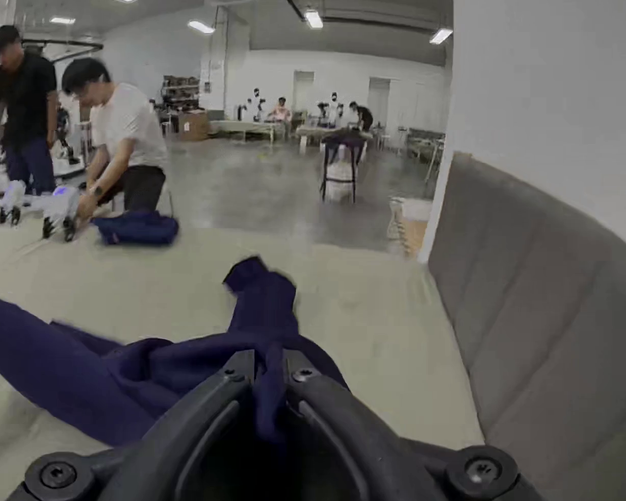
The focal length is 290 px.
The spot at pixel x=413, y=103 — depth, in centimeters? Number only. 798
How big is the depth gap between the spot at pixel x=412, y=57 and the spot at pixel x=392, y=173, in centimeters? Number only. 227
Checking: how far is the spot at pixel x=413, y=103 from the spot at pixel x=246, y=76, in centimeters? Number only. 532
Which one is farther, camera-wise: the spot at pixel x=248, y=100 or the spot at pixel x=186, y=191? spot at pixel x=248, y=100
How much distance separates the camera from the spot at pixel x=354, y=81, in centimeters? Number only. 785
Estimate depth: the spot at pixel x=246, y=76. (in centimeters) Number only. 791
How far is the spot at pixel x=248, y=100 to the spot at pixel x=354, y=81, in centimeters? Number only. 340
